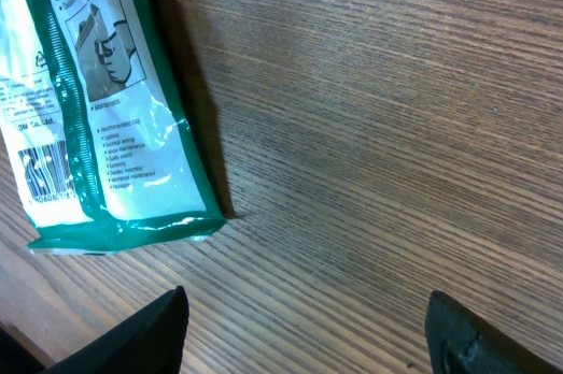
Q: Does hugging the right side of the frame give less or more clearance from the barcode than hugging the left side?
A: more
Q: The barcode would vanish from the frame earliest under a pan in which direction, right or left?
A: right
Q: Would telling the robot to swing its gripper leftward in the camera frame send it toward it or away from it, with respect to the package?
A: toward it
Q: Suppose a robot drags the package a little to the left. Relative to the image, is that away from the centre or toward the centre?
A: away from the centre
